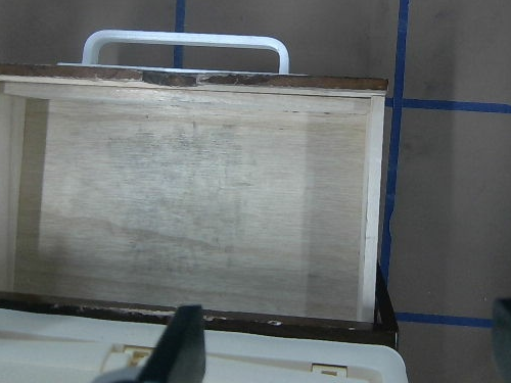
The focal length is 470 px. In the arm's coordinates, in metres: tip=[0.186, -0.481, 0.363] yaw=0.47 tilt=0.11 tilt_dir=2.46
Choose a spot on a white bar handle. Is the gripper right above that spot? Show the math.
White bar handle: pixel (106, 36)
Where the gripper would land: (339, 206)
Offset right in the picture: about -0.183 m
Offset up in the picture: about 0.145 m
Picture right, in the arm's axes = (cos(yaw), sin(yaw)) = (cos(0.47), sin(0.47)) = (0.892, 0.453)
Picture up, in the arm's axes = (-sin(yaw), cos(yaw)) = (-0.453, 0.892)
Move = offset right * picture right + offset up * picture up = -0.183 * (0.892, 0.453) + 0.145 * (-0.453, 0.892) = (-0.229, 0.046) m
Goal = tip + move = (0.186, -0.481) + (-0.229, 0.046) = (-0.043, -0.435) m
Distance to move = sqrt((-0.229)^2 + 0.046^2) = 0.234 m
Lined up (within 0.02 m)? 0.234 >= 0.02, so no
